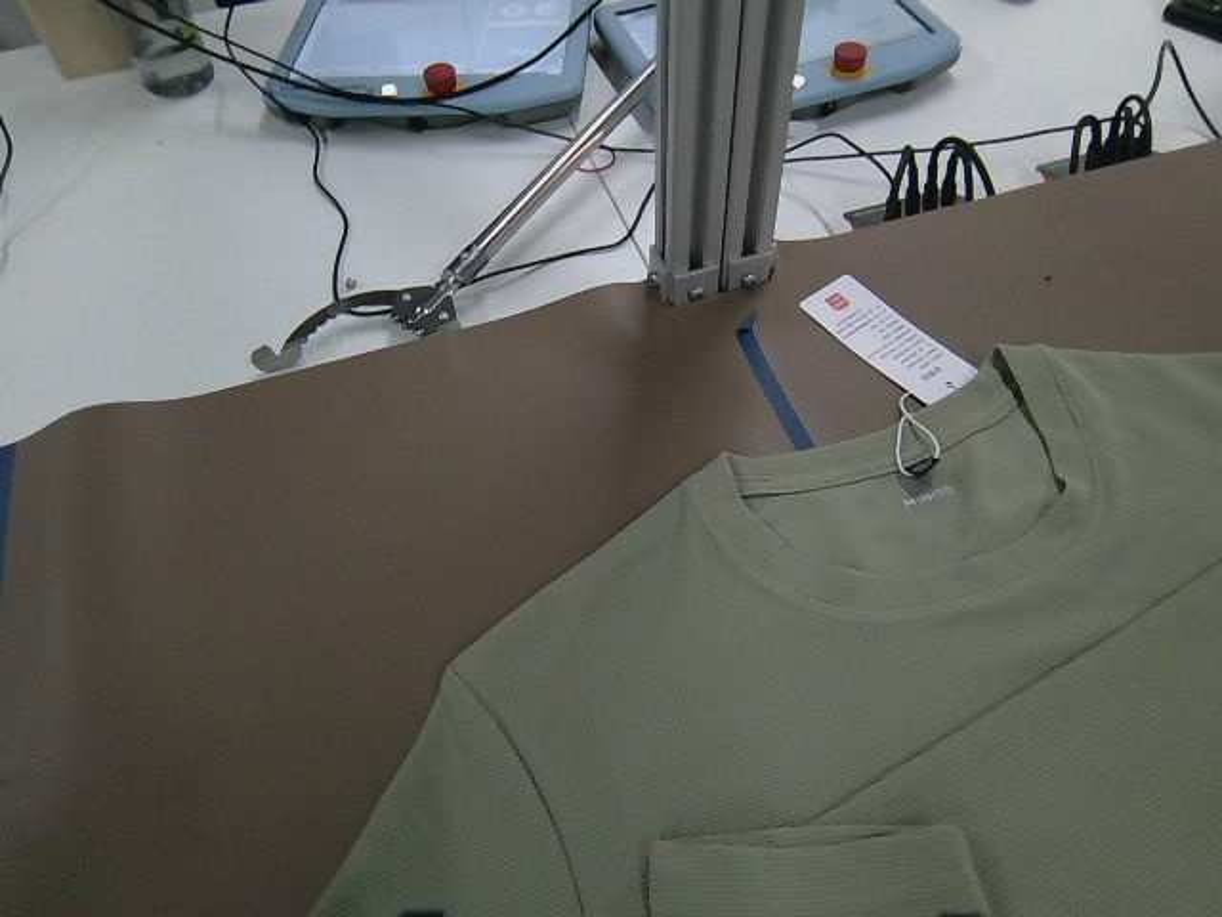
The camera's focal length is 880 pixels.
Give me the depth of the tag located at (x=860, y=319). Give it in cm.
Approximately 50.1 cm
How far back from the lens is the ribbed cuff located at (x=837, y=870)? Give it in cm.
Approximately 33.0 cm
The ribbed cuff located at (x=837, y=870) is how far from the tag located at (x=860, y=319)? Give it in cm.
Approximately 29.4 cm
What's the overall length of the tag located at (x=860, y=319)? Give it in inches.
Approximately 3.7 in
